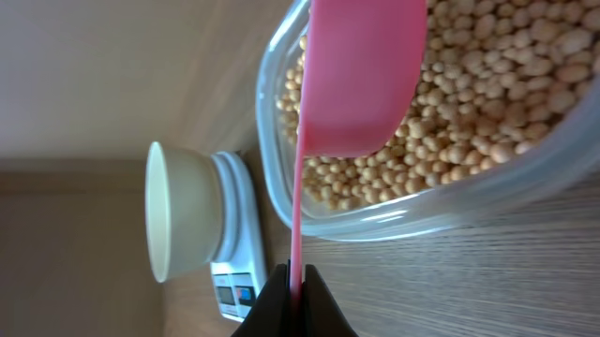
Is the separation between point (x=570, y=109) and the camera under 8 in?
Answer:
yes
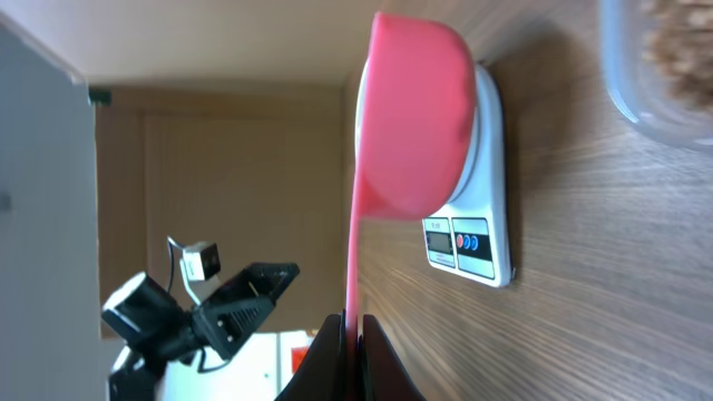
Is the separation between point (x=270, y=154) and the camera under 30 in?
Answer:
no
